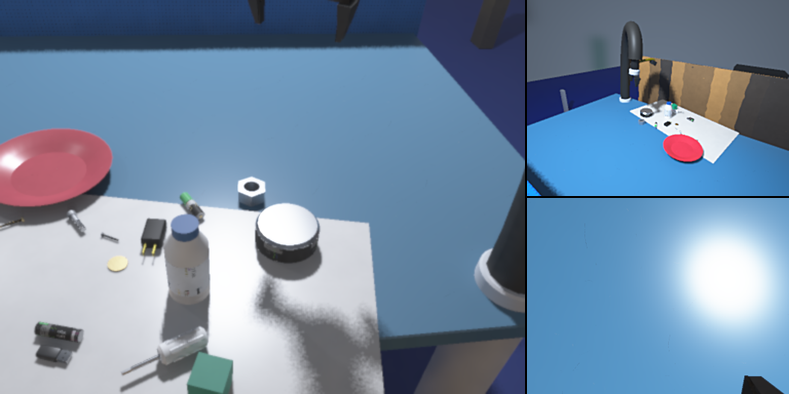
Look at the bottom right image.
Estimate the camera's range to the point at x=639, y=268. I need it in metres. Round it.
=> 0.39
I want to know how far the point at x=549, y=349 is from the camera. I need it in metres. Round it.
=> 0.44
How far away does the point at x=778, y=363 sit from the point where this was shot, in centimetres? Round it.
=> 47
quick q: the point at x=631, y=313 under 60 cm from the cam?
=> Yes
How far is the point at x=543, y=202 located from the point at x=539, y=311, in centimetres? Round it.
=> 14
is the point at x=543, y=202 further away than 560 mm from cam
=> No
